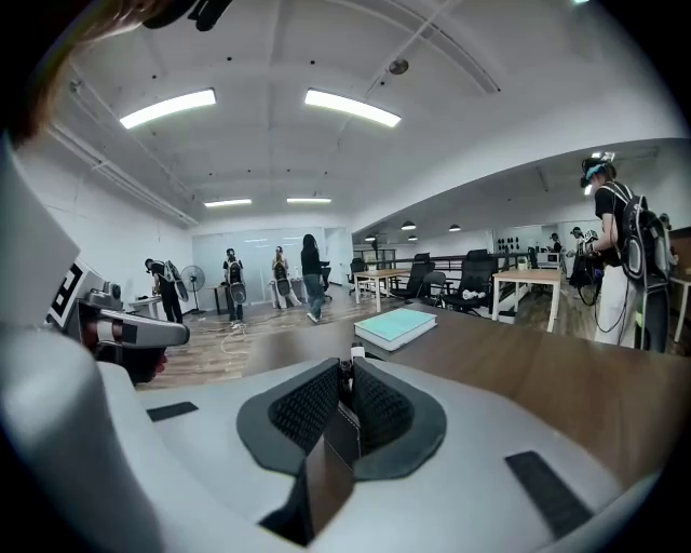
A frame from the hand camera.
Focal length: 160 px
Operator: What distance separates the marker at x=357, y=351 from the camera? No need to be exact.
Robot: 0.2 m
Operator: What distance separates the spot at x=392, y=359 from the camera? No need to be exact.
Robot: 0.4 m
Operator: What distance separates the spot at x=496, y=245 from the camera? No need to be exact.
Robot: 3.6 m
Operator: What distance separates the spot at x=266, y=157 from the camera? No need to be exact.
Robot: 3.2 m
Operator: What distance separates the spot at x=452, y=167 from the camera? No need to be exact.
Robot: 2.1 m
Operator: What distance separates the spot at x=298, y=247 from the camera? No need to be exact.
Robot: 5.1 m
Operator: Distance of the spot at x=286, y=273 from the lens? No need to be exact.
Robot: 3.8 m
